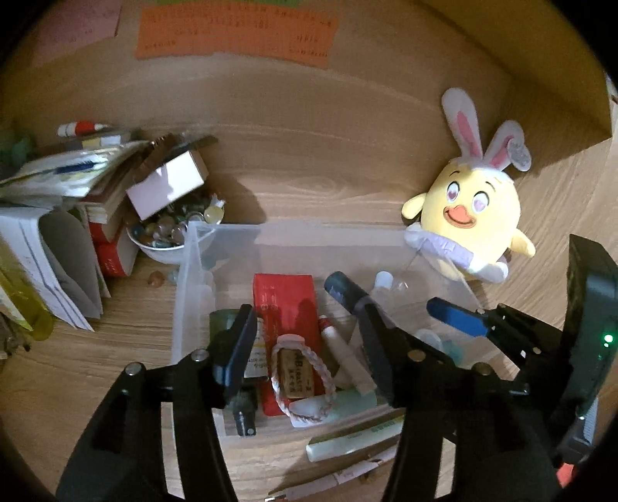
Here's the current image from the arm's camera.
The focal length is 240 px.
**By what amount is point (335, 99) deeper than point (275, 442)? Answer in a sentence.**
I'd say 0.096 m.

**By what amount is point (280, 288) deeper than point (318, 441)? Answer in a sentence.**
I'd say 0.070 m.

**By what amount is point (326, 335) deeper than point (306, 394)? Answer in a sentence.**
I'd say 0.041 m.

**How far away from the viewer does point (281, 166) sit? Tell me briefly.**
Depth: 0.276 m.

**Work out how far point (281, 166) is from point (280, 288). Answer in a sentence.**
The distance is about 0.152 m.

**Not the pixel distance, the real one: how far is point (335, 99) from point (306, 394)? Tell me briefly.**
Just about 0.293 m.

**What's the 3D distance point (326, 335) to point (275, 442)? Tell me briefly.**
Around 0.103 m, point to point.

